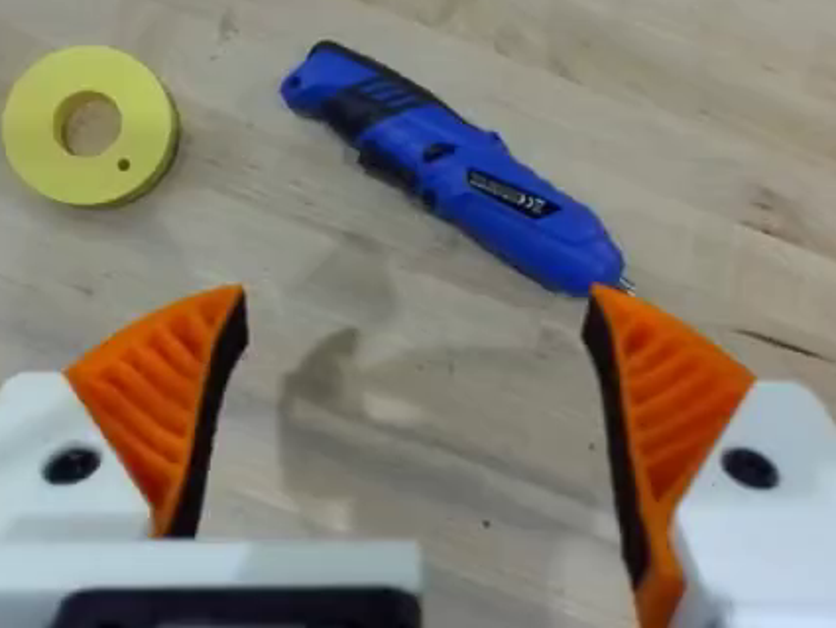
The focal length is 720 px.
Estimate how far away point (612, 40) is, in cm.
43.3
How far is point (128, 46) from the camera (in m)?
0.413
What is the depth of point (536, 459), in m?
0.401
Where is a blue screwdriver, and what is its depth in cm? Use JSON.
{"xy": [453, 164], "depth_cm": 37.4}
